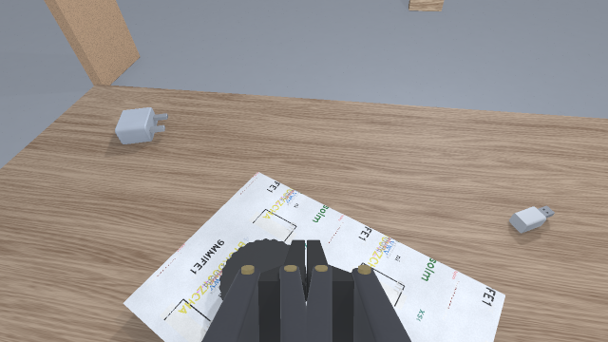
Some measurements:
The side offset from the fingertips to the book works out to 31mm to the right.
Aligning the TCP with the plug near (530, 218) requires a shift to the right.
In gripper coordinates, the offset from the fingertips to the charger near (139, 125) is 178mm to the left, 65mm up and 205mm forward.
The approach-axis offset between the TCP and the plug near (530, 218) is 106mm.
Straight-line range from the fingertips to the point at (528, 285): 184mm.
